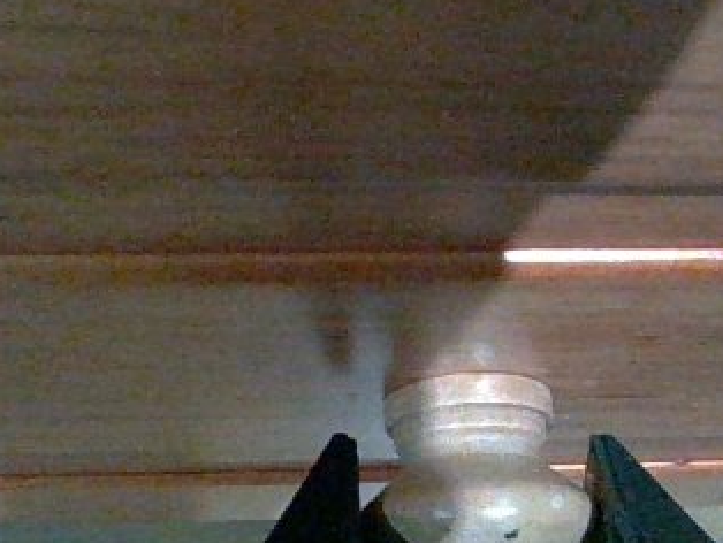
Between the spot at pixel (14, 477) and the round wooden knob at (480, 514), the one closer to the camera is the round wooden knob at (480, 514).
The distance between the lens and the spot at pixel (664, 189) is 6.6 cm.
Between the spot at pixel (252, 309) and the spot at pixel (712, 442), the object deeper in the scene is the spot at pixel (712, 442).
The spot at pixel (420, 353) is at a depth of 8.8 cm.
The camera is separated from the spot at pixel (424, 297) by 7.7 cm.
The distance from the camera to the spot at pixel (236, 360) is 8.8 cm.
